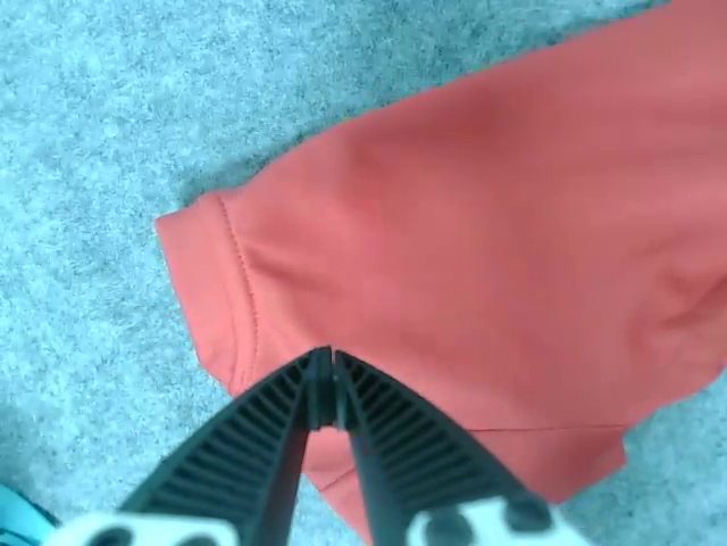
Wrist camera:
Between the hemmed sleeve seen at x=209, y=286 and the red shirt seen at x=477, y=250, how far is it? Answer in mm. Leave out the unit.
106
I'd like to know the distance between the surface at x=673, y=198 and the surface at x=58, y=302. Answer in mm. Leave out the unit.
256
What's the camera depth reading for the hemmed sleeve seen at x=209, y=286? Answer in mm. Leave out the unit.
196
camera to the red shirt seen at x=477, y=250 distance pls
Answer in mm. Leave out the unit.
204
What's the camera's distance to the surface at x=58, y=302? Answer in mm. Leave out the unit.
225
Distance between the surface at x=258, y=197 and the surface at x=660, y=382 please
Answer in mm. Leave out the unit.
178
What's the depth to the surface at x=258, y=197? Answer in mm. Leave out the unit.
195
